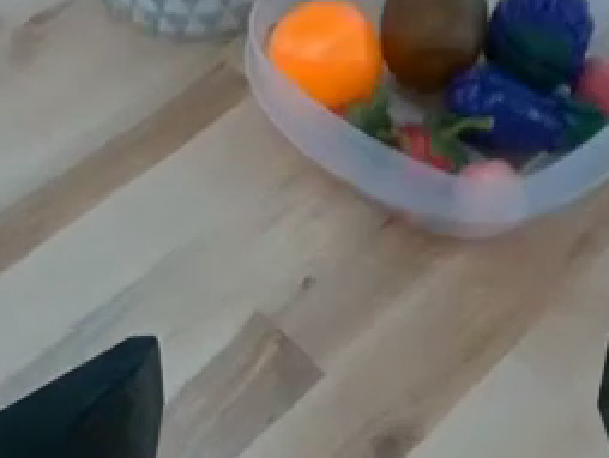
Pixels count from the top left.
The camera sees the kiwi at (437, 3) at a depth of 34.7 cm.
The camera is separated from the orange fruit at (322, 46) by 33.3 cm.
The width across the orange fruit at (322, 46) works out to 5.0 cm.
